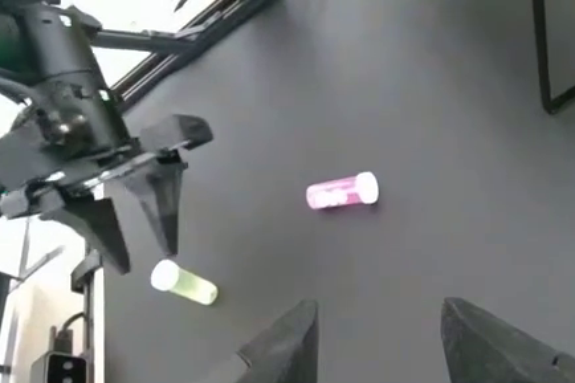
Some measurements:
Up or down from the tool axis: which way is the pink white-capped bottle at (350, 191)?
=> down
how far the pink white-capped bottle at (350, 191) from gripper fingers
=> 274 millimetres
